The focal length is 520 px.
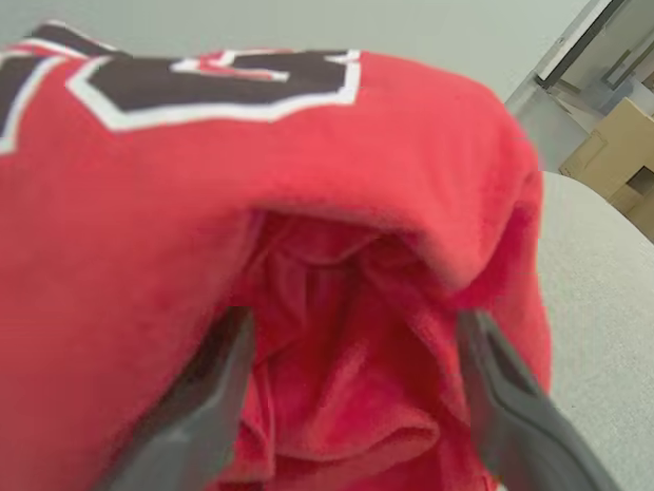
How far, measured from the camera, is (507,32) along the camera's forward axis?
0.914m

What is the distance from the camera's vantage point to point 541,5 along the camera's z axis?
909 millimetres

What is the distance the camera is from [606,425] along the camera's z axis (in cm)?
36.1

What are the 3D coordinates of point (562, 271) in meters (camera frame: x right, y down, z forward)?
(0.246, 0.028, 0.534)

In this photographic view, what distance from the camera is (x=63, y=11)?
53.0cm

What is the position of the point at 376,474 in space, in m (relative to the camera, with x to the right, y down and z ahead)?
(0.015, 0.068, 0.149)

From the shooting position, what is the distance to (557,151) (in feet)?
9.210

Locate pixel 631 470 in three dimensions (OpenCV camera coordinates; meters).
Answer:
(0.206, 0.152, 0.335)

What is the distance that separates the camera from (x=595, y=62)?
4098 mm

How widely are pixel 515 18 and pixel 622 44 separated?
12.716 ft

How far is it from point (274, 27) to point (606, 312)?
20.26 inches

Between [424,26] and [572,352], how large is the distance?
573mm

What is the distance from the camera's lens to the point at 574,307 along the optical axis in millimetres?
484

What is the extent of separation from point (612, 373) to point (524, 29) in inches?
28.15

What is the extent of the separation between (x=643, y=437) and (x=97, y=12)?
0.638 m

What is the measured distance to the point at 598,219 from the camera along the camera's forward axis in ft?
2.483

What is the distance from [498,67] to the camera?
0.977 meters
